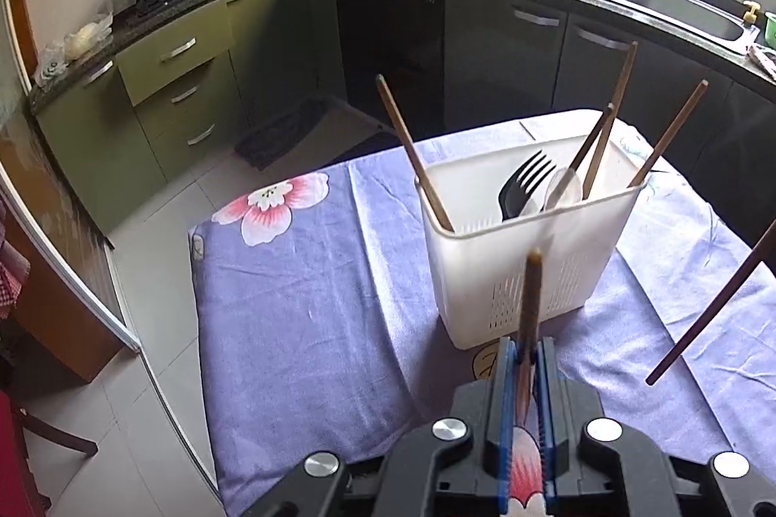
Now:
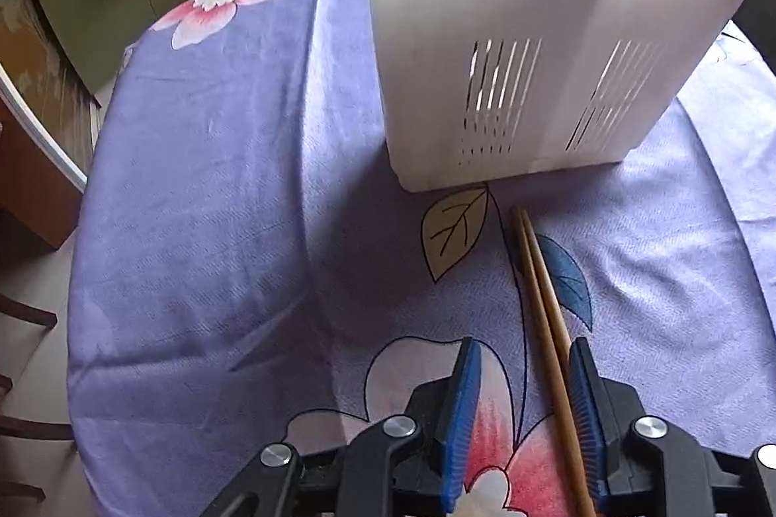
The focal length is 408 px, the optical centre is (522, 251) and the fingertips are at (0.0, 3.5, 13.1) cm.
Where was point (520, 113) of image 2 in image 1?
[519, 304]
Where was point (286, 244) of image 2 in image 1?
[393, 390]
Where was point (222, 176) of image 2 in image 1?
[333, 350]
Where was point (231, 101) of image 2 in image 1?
[319, 295]
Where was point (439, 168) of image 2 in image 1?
[478, 336]
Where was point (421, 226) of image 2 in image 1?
[472, 369]
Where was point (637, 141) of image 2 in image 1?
[589, 295]
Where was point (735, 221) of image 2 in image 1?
[663, 325]
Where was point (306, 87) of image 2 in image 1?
[375, 285]
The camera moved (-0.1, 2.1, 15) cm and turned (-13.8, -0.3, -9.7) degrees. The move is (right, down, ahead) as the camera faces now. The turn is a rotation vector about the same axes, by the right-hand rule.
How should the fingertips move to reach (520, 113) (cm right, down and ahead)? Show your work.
In image 1: (519, 304)
Lens distortion: small
Corrected for the turn = (519, 304) rotated by (13.8, 0.3, 9.7) degrees = (521, 205)
Disparity in y = 205 - 113 = 92 px
Pixels from centre = 205 - 251 = -46 px
Depth = (focal length · move down - pixels from centre · move ahead) / disparity = (408 · 2.1 - (-46) · 15) / 92 = (856.8 - (-690)) / 92 = 1546.8 / 92 = 16.8 cm
Right of the camera ≈ -0.1 cm
Down from the camera ≈ -5.9 cm
From the fingertips = (right, down, depth) - fingertips = (-0.1, -5.9, 16.8) - (0.0, 3.5, 13.1) = (-0.1, -9.4, 3.7) cm
Between the fingers? no
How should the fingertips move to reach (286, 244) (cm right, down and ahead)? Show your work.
In image 1: (393, 390)
Lens distortion: too large to triangulate
Depth ≈ 17.3 cm
Right of the camera ≈ -11.4 cm
Down from the camera ≈ -0.3 cm
From the fingertips = (right, down, depth) - fingertips = (-11.4, -0.3, 17.3) - (0.0, 3.5, 13.1) = (-11.4, -3.8, 4.2) cm
Between the fingers? no
